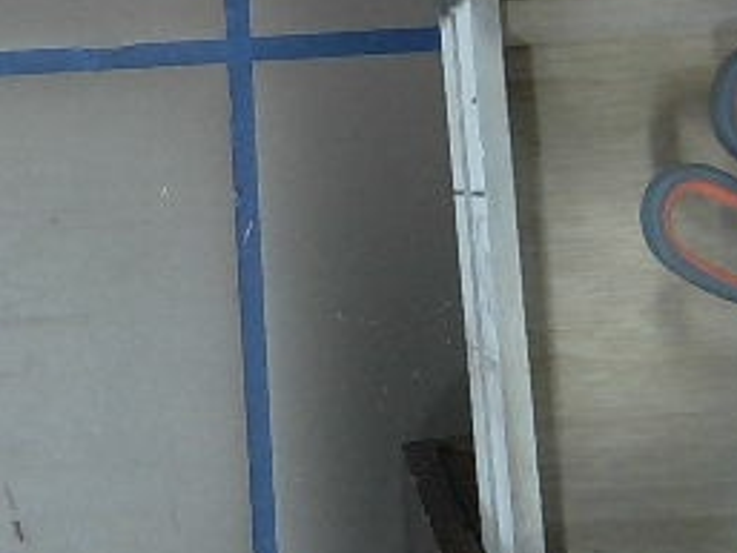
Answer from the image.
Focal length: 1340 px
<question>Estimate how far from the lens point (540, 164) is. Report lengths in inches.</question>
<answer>17 in</answer>
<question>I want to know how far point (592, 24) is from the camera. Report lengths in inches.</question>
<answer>16 in</answer>
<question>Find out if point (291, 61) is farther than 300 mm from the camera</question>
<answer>yep</answer>
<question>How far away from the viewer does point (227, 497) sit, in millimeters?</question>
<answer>554 mm</answer>
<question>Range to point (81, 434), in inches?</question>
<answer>21 in</answer>
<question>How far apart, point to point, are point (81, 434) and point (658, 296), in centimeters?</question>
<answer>24 cm</answer>
